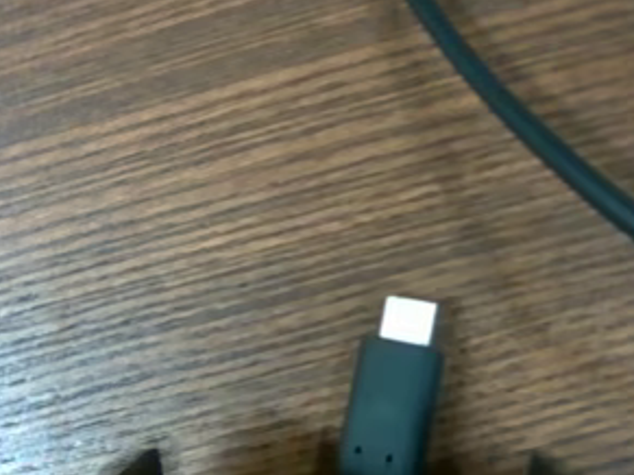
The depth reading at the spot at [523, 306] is 10.7 cm.
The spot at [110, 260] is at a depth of 12.0 cm.
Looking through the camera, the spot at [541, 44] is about 11.5 cm away.
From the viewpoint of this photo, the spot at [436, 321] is 10.7 cm away.
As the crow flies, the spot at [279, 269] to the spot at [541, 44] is 5.7 cm.
